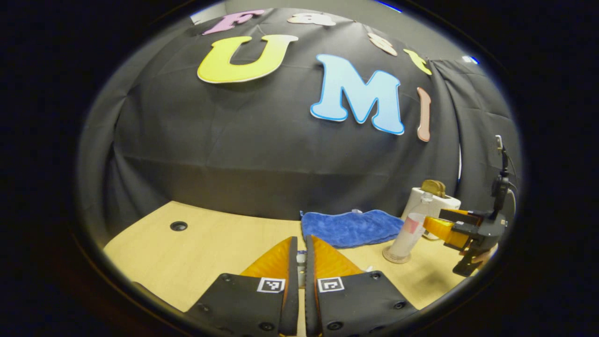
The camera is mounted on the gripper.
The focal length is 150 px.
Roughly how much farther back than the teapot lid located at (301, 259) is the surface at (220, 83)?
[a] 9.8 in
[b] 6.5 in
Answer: a
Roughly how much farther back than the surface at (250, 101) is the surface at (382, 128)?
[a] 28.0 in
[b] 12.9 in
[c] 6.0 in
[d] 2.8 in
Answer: d
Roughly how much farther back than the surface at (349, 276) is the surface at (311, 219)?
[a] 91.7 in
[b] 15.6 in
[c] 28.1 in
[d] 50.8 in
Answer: b
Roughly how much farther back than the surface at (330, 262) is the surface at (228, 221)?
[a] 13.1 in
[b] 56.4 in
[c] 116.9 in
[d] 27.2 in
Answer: a
